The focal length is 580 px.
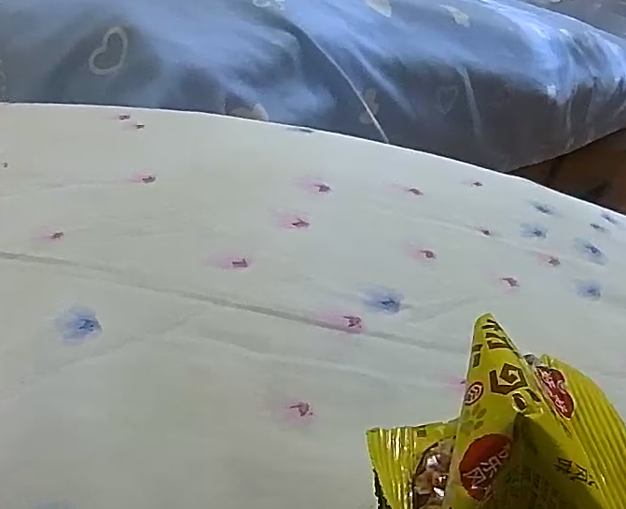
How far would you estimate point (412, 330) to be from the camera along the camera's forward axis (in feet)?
0.701

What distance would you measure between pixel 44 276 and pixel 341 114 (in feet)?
1.130

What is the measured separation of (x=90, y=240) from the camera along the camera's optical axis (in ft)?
0.754

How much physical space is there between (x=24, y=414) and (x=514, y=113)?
753 mm

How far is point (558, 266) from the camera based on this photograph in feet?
0.892

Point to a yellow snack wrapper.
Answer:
[514,461]

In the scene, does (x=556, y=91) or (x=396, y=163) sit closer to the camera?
(x=396, y=163)

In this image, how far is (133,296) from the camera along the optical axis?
0.673 ft

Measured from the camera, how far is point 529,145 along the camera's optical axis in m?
0.885

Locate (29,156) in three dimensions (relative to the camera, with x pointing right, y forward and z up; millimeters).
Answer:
(-153, 285, 60)

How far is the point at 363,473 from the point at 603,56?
48.63 inches

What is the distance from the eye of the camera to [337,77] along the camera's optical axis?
0.491 meters

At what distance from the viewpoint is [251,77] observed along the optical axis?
16.99 inches

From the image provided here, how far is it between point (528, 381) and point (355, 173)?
21.2cm

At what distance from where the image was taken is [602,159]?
1425 mm

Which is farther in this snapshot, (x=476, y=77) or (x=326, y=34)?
(x=476, y=77)

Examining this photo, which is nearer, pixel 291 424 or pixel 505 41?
pixel 291 424

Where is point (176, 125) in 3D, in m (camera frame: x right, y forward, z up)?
(-0.082, 0.334, 0.078)

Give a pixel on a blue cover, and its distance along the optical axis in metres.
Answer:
(284, 33), 0.465 metres

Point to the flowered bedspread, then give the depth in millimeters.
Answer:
(93, 405), 162 millimeters
